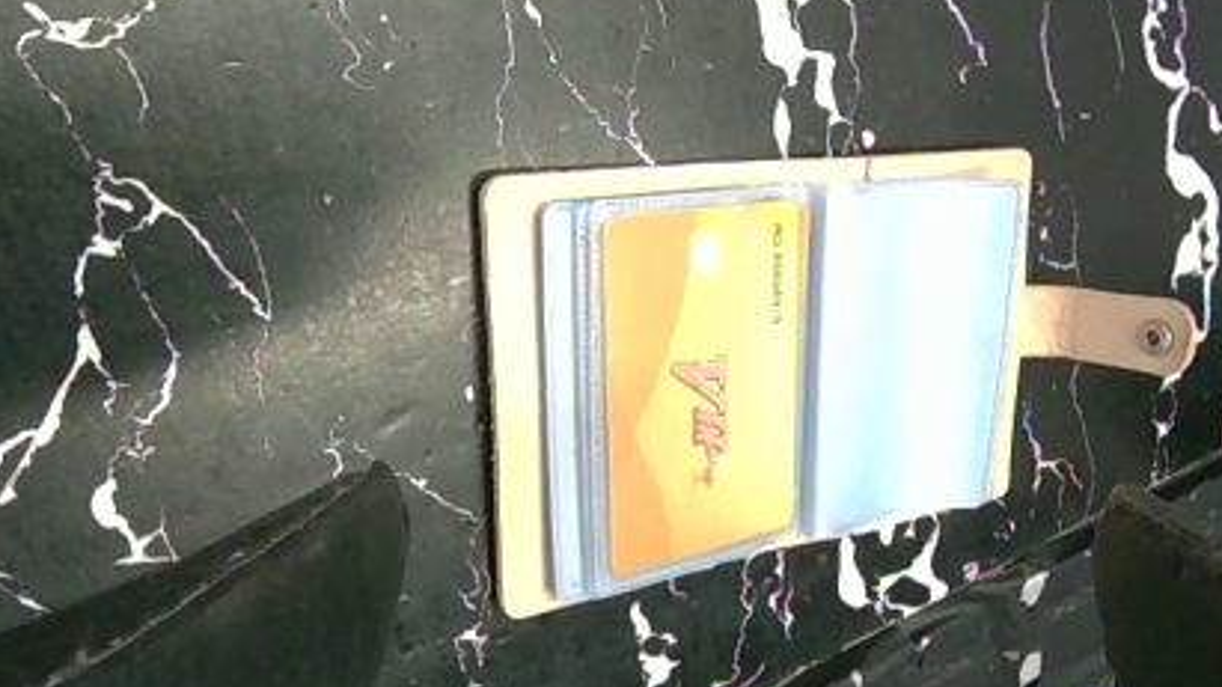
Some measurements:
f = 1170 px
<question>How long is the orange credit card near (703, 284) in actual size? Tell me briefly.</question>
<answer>86 mm or so.</answer>
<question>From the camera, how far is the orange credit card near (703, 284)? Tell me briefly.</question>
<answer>Roughly 272 mm.</answer>
